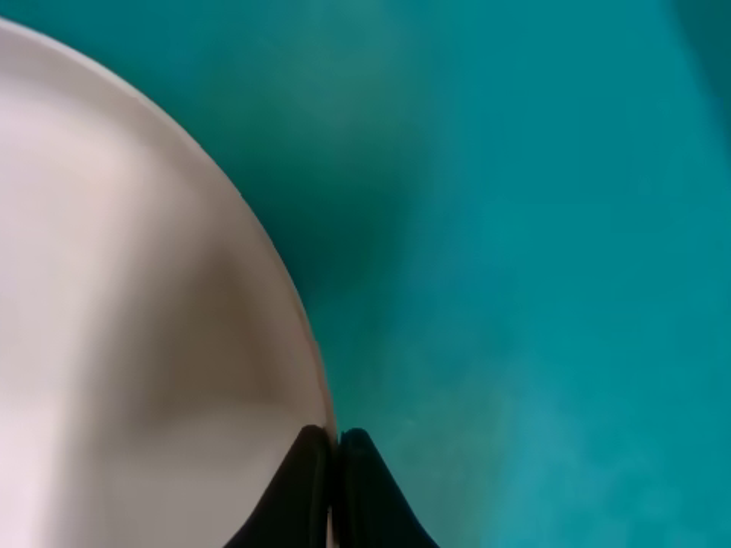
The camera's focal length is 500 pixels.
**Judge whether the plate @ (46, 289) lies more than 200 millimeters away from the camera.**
no

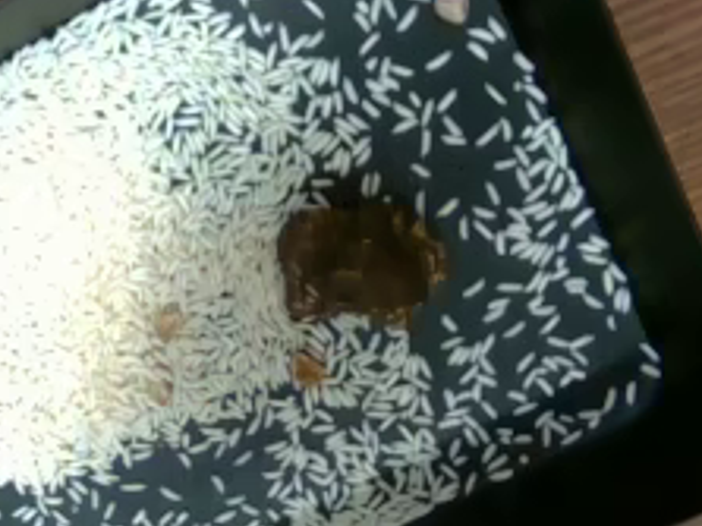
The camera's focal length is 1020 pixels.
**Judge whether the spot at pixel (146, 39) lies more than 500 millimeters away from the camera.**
no

